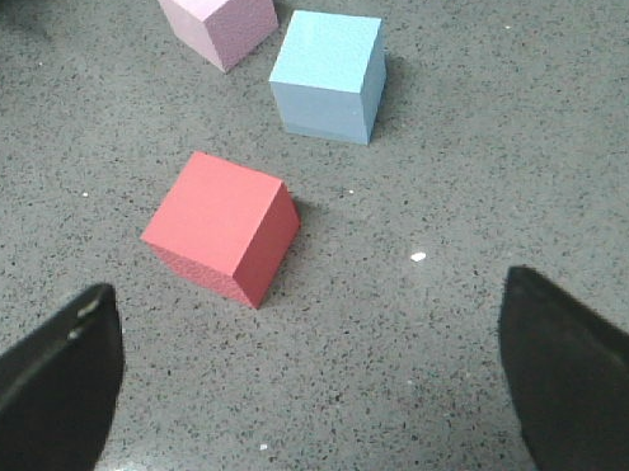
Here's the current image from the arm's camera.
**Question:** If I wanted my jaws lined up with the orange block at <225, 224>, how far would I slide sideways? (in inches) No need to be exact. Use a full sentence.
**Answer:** The arm's lateral step to align the jaws with the orange block at <225, 224> is 2 in to the left.

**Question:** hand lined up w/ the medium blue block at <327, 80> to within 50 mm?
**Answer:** yes

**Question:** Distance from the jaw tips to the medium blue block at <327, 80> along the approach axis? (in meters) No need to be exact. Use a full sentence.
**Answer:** Counting only the direction the gripper points, the medium blue block at <327, 80> is ahead of the jaw tips by 0.28 m.

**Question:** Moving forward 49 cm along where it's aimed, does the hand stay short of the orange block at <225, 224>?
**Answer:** no

